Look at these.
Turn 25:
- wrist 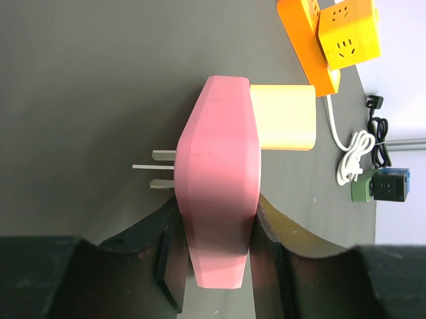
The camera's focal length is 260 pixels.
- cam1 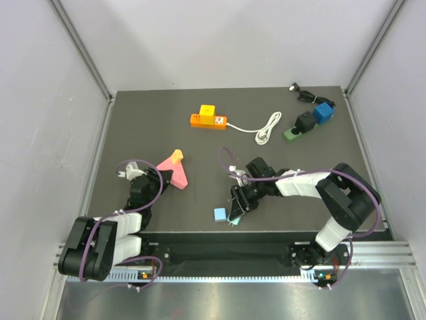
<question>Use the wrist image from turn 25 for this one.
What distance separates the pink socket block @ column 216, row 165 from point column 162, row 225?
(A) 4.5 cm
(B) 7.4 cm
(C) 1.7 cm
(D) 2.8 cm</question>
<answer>(D)</answer>
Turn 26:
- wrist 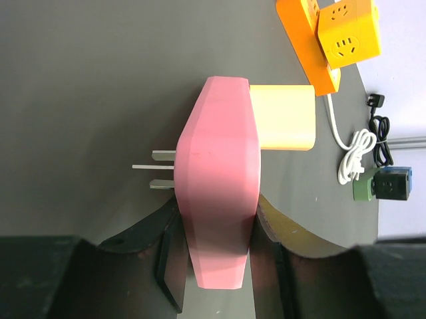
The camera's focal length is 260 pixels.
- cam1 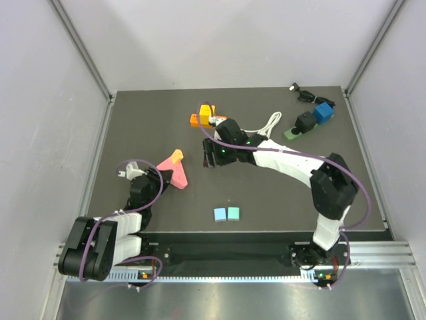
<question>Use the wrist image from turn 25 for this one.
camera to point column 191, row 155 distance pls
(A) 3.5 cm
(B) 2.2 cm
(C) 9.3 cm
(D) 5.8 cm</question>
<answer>(C)</answer>
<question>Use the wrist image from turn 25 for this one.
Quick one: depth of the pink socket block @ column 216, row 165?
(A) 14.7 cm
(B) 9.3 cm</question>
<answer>(B)</answer>
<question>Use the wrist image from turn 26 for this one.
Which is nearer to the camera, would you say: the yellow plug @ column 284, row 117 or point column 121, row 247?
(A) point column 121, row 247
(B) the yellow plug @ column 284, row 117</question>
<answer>(A)</answer>
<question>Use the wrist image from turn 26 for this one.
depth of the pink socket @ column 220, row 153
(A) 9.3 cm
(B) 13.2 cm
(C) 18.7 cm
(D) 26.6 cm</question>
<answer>(A)</answer>
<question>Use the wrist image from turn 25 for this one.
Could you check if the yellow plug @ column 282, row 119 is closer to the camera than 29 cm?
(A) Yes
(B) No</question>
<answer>(A)</answer>
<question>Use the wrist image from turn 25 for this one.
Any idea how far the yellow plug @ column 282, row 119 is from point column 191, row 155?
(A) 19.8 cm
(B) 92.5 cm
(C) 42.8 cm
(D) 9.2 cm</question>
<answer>(D)</answer>
